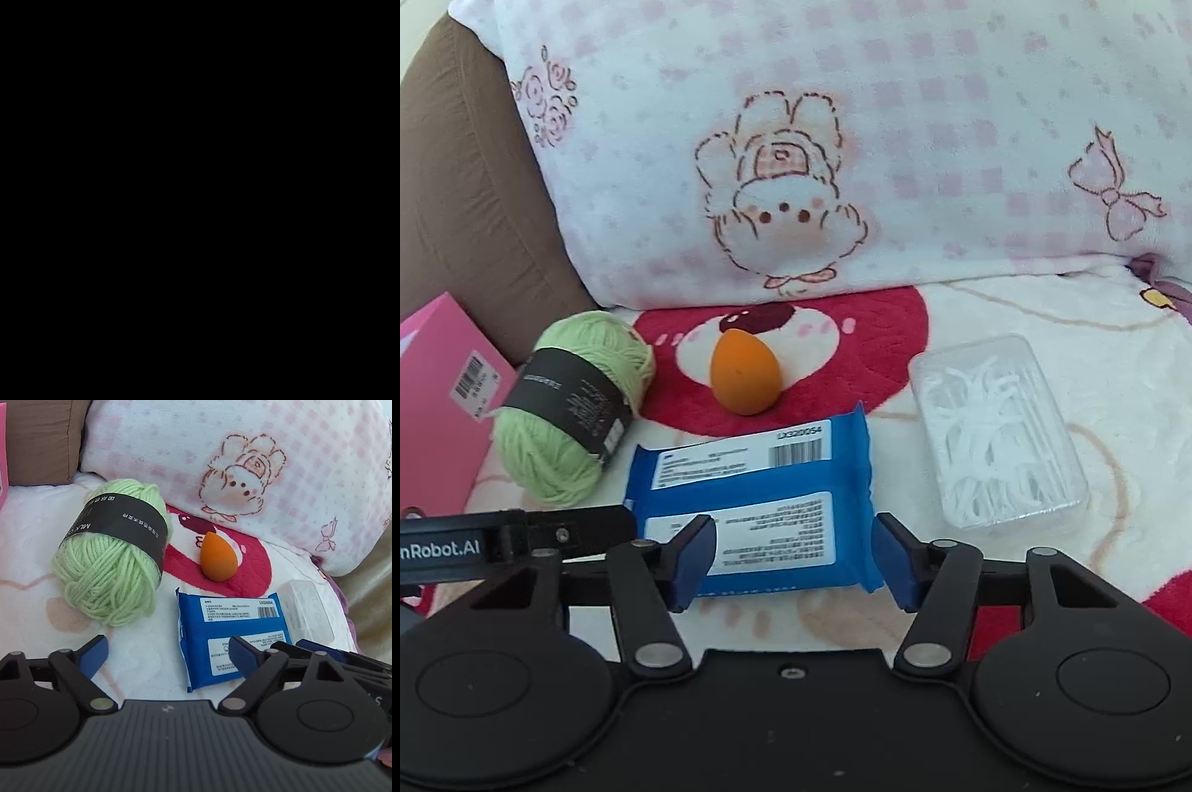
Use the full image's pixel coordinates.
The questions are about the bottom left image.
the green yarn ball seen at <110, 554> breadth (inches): 2.7
